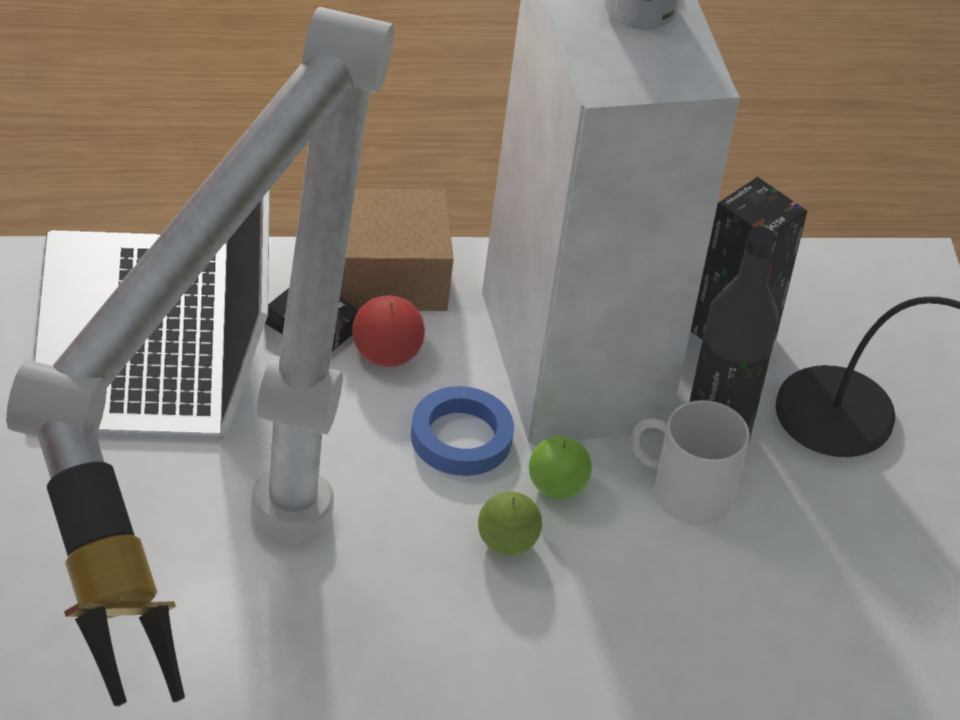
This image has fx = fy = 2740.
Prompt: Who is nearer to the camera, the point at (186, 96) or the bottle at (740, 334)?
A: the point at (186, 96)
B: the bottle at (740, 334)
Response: B

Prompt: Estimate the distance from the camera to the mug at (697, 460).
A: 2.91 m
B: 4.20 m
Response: A

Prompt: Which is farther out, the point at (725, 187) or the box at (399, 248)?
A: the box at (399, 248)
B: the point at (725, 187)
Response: B

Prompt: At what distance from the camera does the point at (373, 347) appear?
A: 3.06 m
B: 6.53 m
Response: A

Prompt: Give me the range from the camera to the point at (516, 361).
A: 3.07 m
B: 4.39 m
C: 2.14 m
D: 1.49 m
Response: A

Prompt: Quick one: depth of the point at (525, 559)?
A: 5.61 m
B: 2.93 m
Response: B

